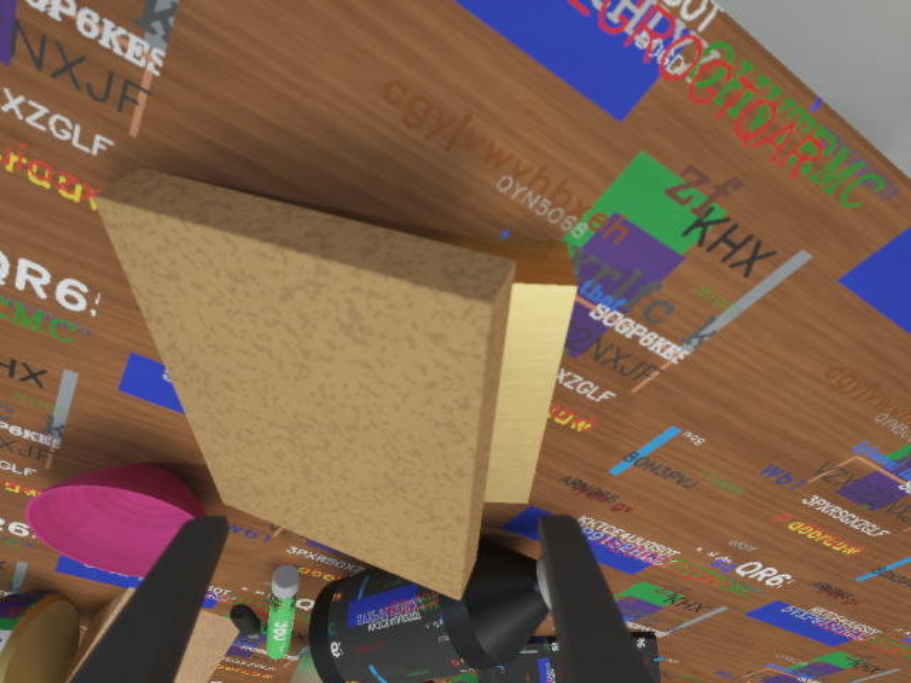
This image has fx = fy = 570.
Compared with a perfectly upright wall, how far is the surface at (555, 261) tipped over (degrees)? 0 deg
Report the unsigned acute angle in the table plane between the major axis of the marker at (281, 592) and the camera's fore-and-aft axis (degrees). 13 deg
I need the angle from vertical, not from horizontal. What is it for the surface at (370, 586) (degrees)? 14 deg
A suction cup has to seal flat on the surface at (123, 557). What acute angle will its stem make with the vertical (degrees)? 55 deg
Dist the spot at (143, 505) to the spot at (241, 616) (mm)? 138 millimetres
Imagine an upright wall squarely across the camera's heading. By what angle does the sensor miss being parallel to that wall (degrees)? 48 deg
